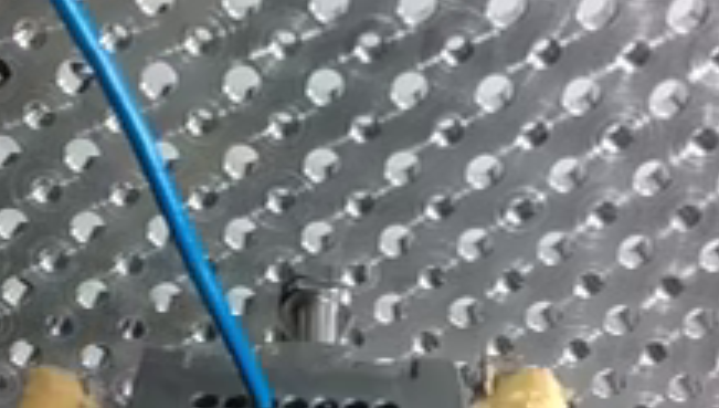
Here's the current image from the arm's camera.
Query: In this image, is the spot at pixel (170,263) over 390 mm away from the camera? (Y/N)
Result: N.
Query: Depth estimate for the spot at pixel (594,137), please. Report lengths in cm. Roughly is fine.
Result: 24 cm.
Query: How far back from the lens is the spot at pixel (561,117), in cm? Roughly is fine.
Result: 24 cm.
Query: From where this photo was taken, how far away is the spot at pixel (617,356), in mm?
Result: 269 mm.
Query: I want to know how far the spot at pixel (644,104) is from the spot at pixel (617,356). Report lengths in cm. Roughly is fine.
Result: 7 cm.
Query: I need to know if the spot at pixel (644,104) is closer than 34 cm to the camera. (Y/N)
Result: Y.
